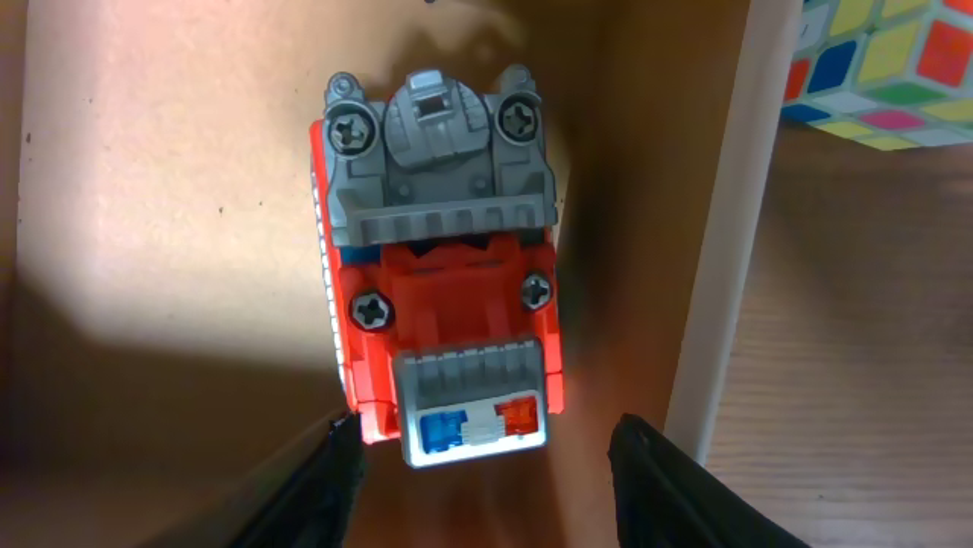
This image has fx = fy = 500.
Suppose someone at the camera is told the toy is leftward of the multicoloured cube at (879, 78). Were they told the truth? yes
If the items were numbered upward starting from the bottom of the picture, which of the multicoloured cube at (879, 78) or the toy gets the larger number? the multicoloured cube
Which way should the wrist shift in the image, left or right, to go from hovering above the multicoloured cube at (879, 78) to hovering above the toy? left
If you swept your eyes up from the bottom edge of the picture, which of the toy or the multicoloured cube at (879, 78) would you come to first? the toy
